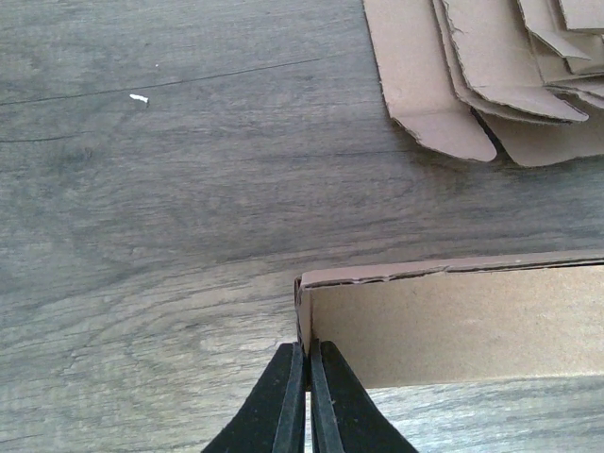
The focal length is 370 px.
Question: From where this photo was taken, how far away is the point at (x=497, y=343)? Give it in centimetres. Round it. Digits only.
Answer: 9

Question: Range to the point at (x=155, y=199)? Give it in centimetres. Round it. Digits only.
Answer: 25

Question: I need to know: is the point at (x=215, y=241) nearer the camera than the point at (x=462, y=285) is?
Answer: No.

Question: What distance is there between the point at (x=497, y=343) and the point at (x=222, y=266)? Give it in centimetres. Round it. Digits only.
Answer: 18

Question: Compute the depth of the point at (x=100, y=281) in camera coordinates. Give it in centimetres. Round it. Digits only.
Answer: 24

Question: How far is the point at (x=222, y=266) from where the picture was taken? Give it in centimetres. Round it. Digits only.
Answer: 24

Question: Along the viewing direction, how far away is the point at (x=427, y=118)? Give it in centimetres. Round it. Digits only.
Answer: 25

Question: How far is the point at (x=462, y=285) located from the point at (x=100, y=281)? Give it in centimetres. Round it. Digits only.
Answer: 22

